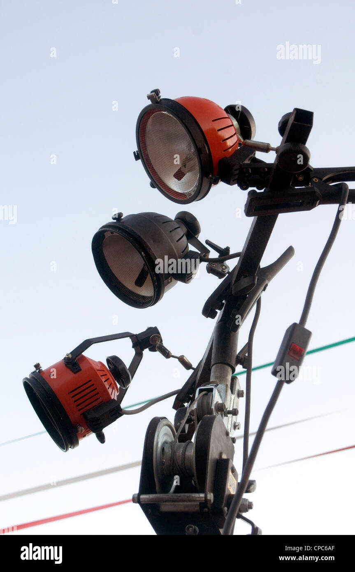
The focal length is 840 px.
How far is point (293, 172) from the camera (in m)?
1.540
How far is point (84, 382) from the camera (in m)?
1.780
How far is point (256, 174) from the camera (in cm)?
157.6
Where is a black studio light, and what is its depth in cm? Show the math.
Pixel: (146, 254)
Endpoints: (97, 269), (198, 240)
Size in pixels = sqrt((198 - 97)**2 + (269 - 240)**2) = 105 px
Actual size ~ 22.1 cm
Distance = focal length * actual size / size in pixels = 840 * 22.1 / 105 = 176.8 cm
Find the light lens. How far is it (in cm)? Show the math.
Pixel: (169, 154)
Endpoints: (151, 110), (189, 198)
Size in pixels = sqrt((189 - 151)**2 + (198 - 110)**2) = 96 px
Actual size ~ 19.7 cm
Distance = focal length * actual size / size in pixels = 840 * 19.7 / 96 = 172.4 cm
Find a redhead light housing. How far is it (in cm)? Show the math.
Pixel: (84, 390)
Endpoints: (42, 423), (158, 329)
Size in pixels = sqrt((158 - 42)**2 + (423 - 329)**2) = 149 px
Actual size ~ 31.4 cm
Distance = focal length * actual size / size in pixels = 840 * 31.4 / 149 = 177.0 cm
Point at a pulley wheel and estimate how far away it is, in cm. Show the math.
Pixel: (159, 453)
Endpoints: (158, 417), (160, 492)
Size in pixels = sqrt((160 - 158)**2 + (492 - 417)**2) = 75 px
Actual size ~ 13.4 cm
Distance = focal length * actual size / size in pixels = 840 * 13.4 / 75 = 150.1 cm
